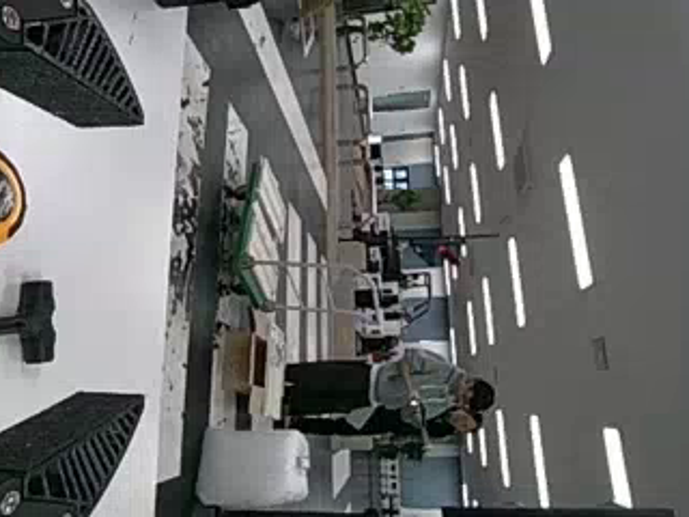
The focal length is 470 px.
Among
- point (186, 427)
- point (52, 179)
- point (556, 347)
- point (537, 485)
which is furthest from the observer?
point (537, 485)

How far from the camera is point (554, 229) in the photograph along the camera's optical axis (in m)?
5.228

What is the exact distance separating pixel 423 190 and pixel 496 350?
5.257m

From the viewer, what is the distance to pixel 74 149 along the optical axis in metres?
0.460

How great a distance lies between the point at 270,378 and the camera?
9.989ft

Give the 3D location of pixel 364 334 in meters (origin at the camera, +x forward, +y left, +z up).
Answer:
(9.228, -0.384, -1.500)

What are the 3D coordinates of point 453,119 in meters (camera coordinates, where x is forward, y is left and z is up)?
(11.389, -2.590, 3.340)

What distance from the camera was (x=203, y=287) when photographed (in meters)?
2.540

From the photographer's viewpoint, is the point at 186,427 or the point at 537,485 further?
the point at 537,485

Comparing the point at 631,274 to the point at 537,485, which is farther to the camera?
the point at 537,485

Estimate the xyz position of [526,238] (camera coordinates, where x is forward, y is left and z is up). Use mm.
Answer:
(6346, -2397, 271)

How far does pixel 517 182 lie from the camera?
6.462 meters

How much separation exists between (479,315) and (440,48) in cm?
613.7

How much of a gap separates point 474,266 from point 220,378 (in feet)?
25.904

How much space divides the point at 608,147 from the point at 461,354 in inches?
336.04

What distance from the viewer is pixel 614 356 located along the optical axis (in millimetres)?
3858

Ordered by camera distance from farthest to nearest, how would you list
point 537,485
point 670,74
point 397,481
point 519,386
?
point 397,481
point 519,386
point 537,485
point 670,74

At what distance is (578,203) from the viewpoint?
14.618ft

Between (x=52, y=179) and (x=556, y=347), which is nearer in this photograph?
(x=52, y=179)

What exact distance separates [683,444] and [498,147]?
535.7 centimetres

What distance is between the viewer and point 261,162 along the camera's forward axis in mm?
3222

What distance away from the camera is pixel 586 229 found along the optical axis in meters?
4.300

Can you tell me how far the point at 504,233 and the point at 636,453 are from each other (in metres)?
4.237
